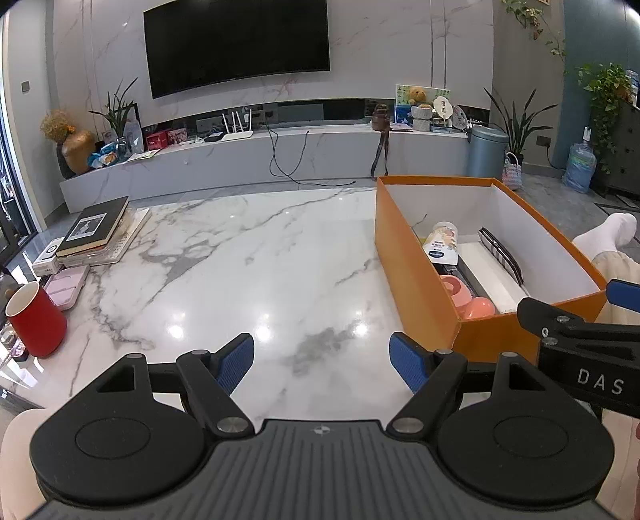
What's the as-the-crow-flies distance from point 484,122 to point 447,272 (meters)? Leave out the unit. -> 2.04
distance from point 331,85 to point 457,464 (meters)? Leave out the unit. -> 2.05
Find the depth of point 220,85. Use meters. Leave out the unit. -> 1.65
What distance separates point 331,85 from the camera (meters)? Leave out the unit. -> 1.69
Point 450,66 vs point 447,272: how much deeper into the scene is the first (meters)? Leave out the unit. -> 1.19
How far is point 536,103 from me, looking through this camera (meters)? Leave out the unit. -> 1.63
